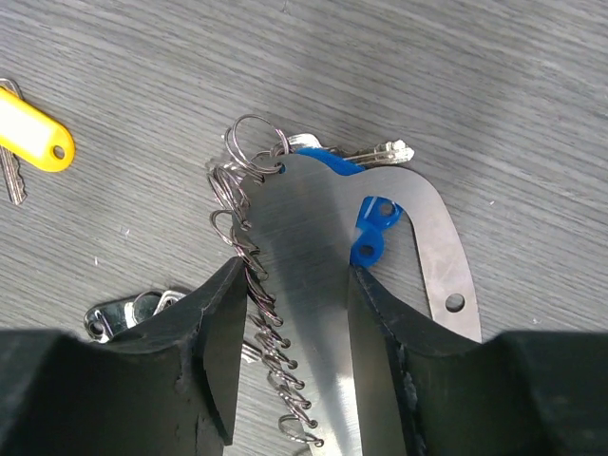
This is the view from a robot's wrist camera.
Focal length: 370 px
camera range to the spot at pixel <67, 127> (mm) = 155
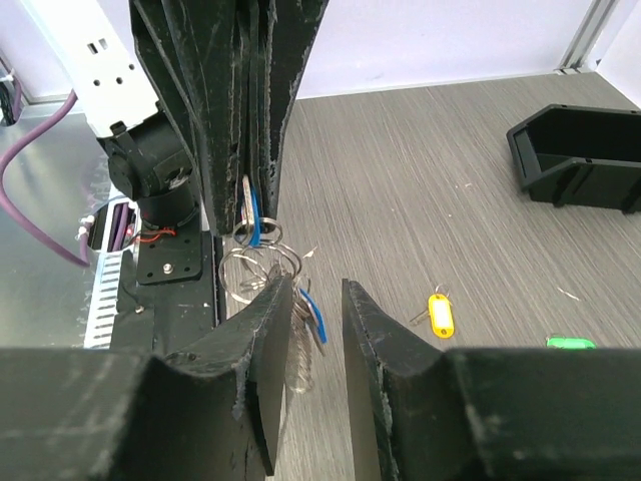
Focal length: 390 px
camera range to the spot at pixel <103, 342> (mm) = 386
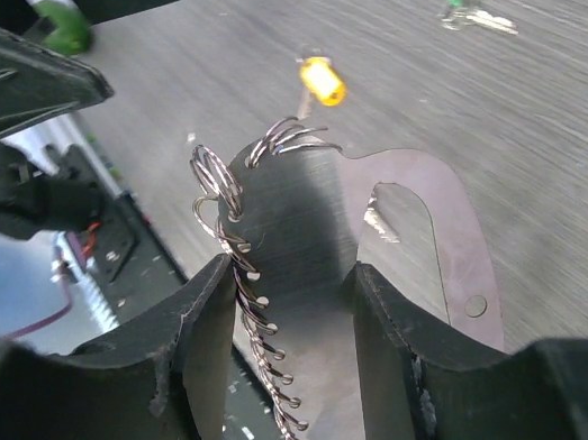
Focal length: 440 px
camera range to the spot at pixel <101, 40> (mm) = 568
